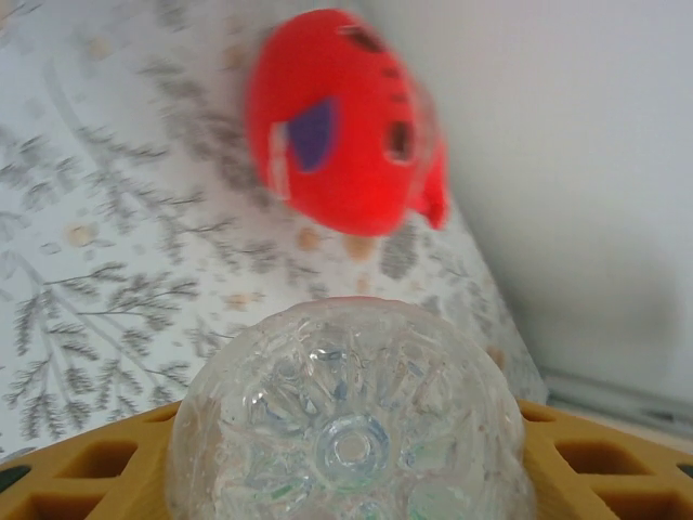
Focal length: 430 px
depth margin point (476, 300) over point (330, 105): 324mm
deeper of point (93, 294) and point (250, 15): point (250, 15)
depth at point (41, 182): 190mm
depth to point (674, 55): 305mm
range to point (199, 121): 242mm
